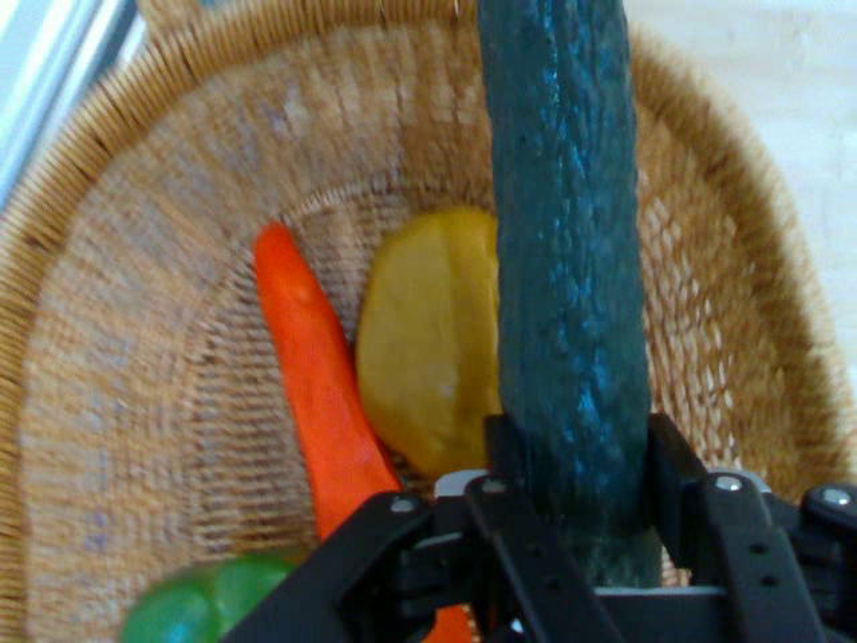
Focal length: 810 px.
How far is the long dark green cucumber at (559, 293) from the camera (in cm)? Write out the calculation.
Physical size ≈ 3.0 cm
Endpoints: (500, 297), (643, 288)
Apparent size = √((643 − 500)² + (297 − 288)²) = 143 px
Distance from the camera = focal length × physical size / apparent size = 810 × 3.0 / 143 = 17.0 cm
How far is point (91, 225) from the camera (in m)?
0.29
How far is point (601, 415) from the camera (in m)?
0.16
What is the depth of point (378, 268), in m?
0.28
